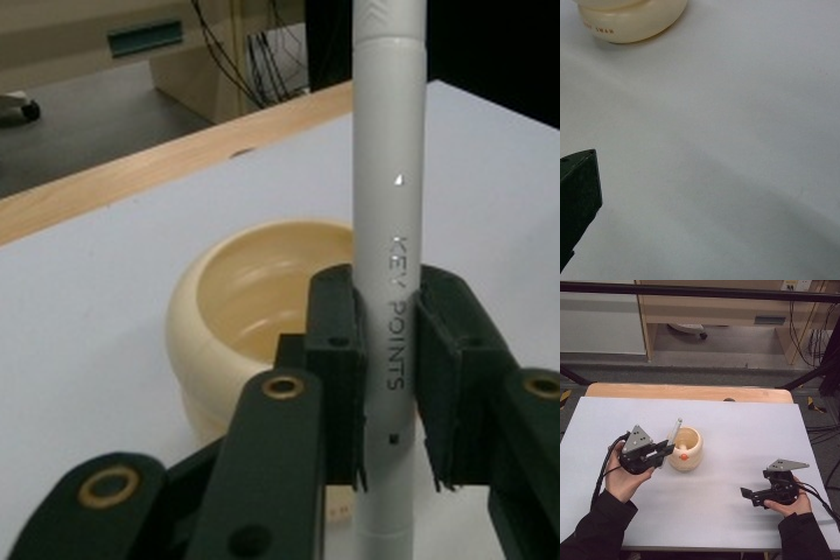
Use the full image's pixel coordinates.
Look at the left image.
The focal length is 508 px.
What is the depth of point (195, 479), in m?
0.067
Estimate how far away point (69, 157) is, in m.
1.566
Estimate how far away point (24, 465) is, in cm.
23.3
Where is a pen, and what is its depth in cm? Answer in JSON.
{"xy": [388, 234], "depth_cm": 9.0}
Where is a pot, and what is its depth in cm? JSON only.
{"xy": [237, 307], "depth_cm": 21.5}
